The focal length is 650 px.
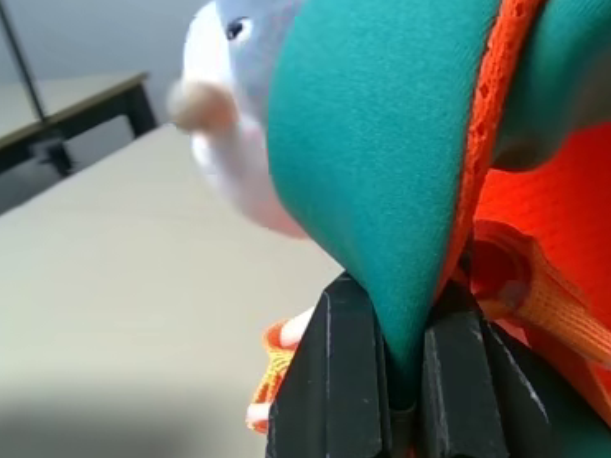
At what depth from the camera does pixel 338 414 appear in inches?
3.28

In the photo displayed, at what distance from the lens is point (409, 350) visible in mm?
100

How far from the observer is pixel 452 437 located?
0.262 ft

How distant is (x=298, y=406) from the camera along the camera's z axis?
0.087 m

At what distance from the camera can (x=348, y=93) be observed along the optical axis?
96mm

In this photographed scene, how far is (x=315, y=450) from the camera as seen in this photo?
3.14 inches

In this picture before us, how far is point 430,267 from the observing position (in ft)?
0.315

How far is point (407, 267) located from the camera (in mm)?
96

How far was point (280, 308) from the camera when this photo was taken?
47.6 cm
